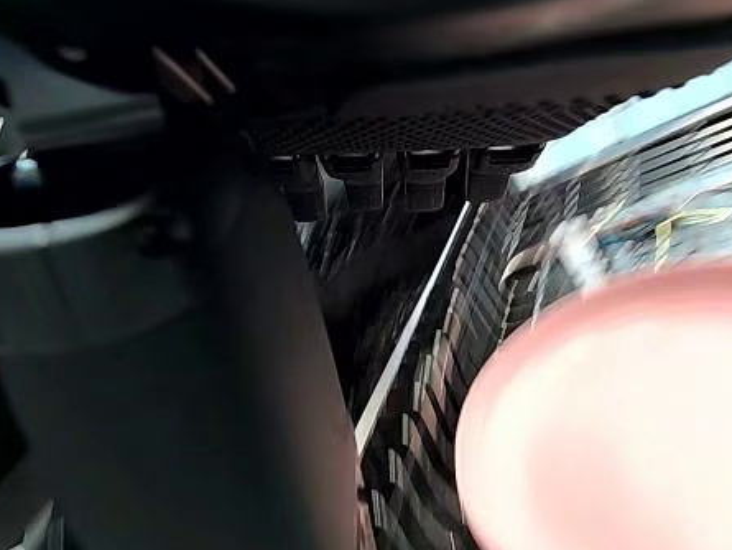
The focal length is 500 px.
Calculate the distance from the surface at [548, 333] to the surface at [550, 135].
259 mm
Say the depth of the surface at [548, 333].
309 mm
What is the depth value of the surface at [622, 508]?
235 mm
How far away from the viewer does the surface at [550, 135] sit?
72 mm
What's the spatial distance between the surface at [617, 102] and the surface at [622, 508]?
240 mm
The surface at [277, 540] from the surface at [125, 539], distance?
19 mm
